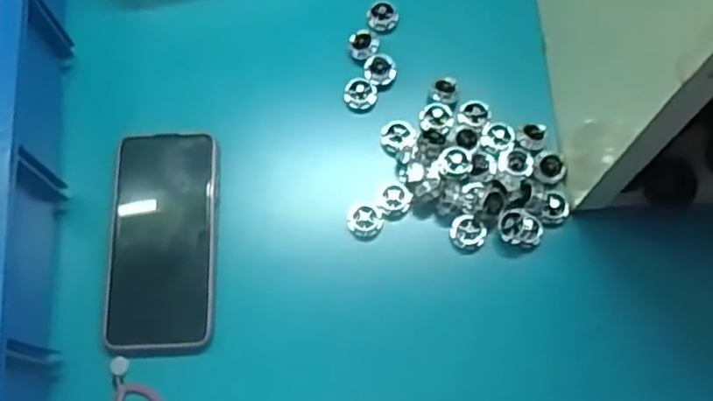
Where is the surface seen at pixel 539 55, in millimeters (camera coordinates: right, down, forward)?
(160, -127, 604)

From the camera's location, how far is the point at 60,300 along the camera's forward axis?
20.82 inches

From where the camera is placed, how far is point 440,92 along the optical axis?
0.569 metres

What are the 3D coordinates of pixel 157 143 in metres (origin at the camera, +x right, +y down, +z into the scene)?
(-0.163, -0.047, 0.563)

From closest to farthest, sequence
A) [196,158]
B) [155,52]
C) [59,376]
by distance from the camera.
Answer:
[59,376], [196,158], [155,52]

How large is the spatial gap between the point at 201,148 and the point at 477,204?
0.226 m

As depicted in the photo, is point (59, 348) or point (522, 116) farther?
point (522, 116)

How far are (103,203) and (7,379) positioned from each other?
149mm

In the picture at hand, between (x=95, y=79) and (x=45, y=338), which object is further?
(x=95, y=79)

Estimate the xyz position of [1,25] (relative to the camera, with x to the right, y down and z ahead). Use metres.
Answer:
(-0.250, -0.123, 0.484)

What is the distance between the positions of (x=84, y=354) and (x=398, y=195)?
0.859 ft

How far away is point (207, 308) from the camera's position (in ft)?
1.669

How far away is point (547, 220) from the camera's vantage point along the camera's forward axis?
20.94 inches

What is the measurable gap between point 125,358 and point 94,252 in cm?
8.9

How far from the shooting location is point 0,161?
0.443 meters

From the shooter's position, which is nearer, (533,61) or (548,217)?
(548,217)

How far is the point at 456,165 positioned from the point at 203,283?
21.2cm

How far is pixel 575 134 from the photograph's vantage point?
1.845 ft

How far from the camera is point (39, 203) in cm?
54.0

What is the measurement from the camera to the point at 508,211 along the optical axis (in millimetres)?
521

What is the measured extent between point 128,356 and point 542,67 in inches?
16.22

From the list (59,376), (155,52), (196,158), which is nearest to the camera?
(59,376)

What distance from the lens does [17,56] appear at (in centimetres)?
47.6
